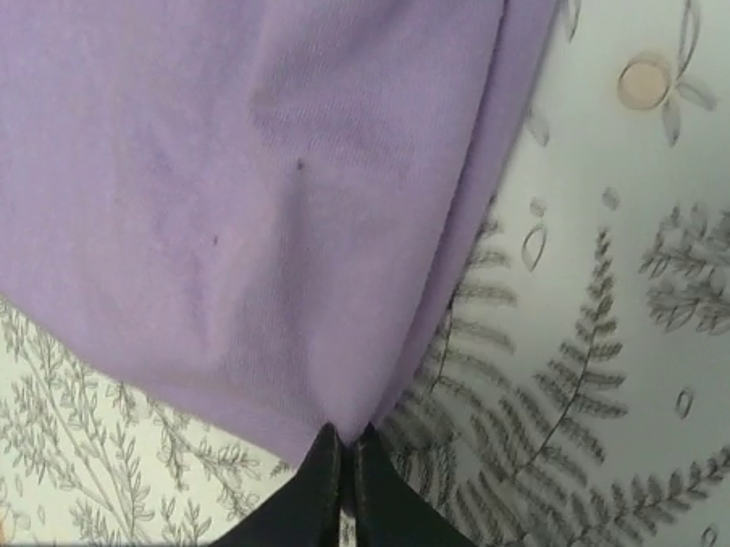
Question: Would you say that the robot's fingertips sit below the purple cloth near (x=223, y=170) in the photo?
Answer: Yes.

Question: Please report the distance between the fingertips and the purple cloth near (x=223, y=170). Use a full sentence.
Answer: From the end effector fingertips to the purple cloth near (x=223, y=170) it is 71 mm.

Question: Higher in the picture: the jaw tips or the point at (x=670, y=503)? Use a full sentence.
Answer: The jaw tips are higher in the picture.

